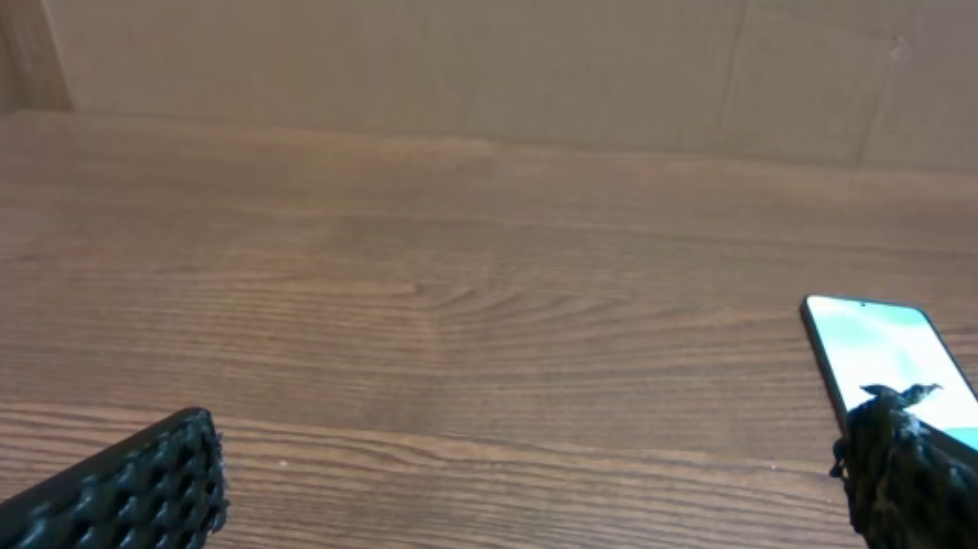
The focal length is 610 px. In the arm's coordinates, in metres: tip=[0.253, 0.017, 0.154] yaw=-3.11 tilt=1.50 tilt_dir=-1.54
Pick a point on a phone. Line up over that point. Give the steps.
Phone: pixel (883, 352)
Spot straight below the gripper: below the picture
Gap right in the picture ≈ 0.225 m
Gap up in the picture ≈ 0.206 m
Picture right, in the arm's axes = (cos(yaw), sin(yaw)) = (cos(-3.11), sin(-3.11)) = (-1.000, -0.032)
Picture up, in the arm's axes = (-sin(yaw), cos(yaw)) = (0.032, -1.000)
Move = gap right · picture right + gap up · picture up = 0.225 · (-1.000, -0.032) + 0.206 · (0.032, -1.000) = (-0.218, -0.213) m
Target = tip + move = (0.253, 0.017) + (-0.218, -0.213) = (0.035, -0.196) m
Length of the move = √((-0.218)² + (-0.213)²) = 0.305 m
Lined up before the move (within 0.02 m)? 0.305 ≥ 0.02, so no
